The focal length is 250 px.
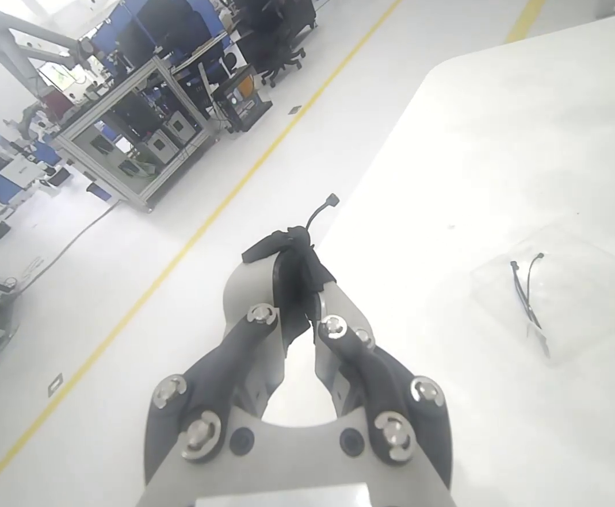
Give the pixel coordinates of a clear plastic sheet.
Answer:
(607, 286)

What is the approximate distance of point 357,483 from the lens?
5.4cm

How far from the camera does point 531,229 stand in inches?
12.39

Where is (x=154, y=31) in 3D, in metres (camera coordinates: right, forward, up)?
(-1.486, 2.497, 2.138)

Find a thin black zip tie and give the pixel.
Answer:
(333, 200)

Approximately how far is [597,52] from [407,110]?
28.5cm

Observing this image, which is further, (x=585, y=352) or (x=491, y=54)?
(x=491, y=54)

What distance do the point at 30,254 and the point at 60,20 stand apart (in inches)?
143.75

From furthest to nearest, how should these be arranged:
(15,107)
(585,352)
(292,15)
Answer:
(15,107) → (292,15) → (585,352)

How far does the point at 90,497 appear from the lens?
1137 millimetres

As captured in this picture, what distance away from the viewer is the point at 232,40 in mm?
3156

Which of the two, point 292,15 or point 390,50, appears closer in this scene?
point 390,50

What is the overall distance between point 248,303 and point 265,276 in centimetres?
1.3

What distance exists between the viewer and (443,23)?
2.182 metres

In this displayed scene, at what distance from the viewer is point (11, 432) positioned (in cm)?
164.8

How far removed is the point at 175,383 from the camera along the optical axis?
0.074 m

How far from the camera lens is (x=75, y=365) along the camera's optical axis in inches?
69.91

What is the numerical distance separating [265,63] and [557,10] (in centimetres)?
267.1

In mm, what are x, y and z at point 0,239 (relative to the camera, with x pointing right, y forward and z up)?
(-5867, 4742, 251)
